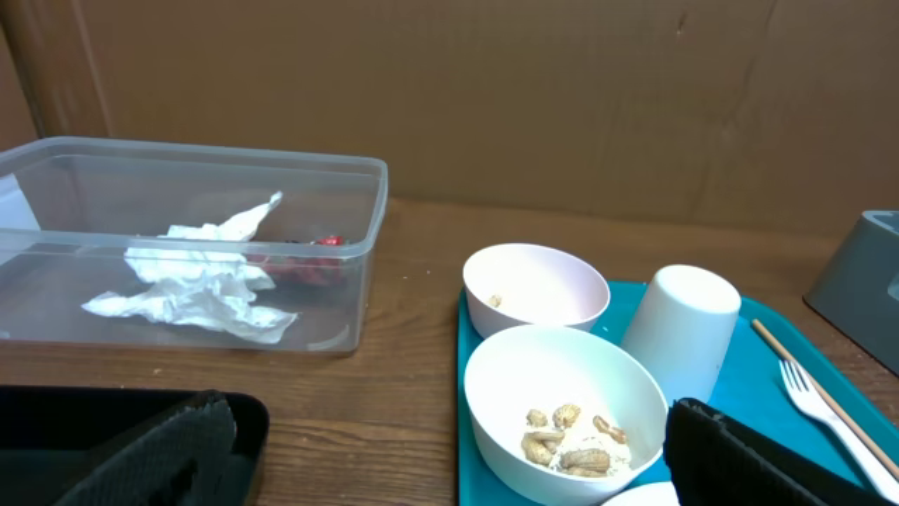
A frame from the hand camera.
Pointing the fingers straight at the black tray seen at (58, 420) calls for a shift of 0.217 metres left and 0.121 metres down.
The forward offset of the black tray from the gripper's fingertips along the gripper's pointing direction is 0.113 metres.
